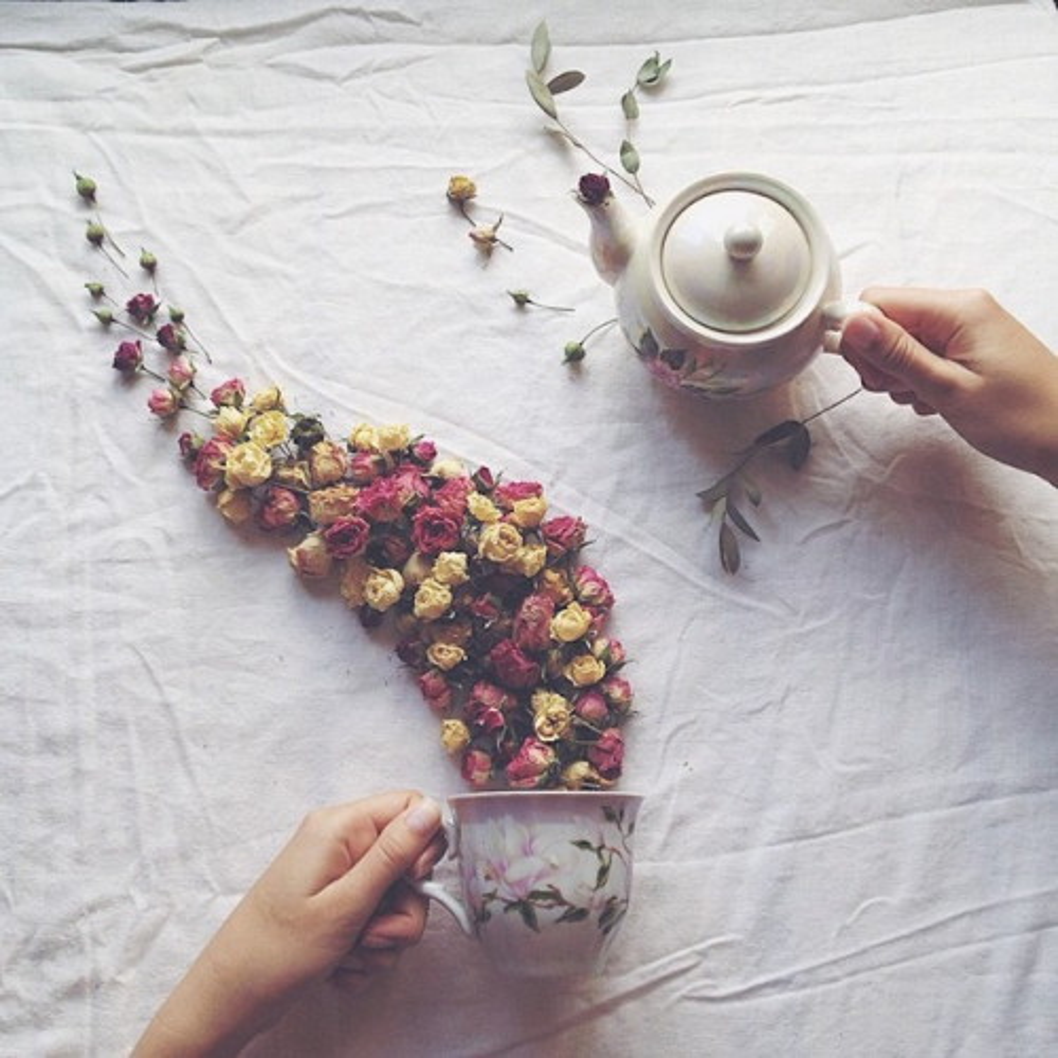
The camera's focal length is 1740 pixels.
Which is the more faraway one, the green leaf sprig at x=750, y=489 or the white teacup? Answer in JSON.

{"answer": "green leaf sprig"}

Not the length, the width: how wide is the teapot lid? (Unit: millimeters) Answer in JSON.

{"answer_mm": 73}

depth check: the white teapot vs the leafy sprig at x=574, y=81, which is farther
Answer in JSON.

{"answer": "leafy sprig"}

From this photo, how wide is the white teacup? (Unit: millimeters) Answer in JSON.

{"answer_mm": 90}

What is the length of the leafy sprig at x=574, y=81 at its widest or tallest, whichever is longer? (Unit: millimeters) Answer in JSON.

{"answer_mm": 108}

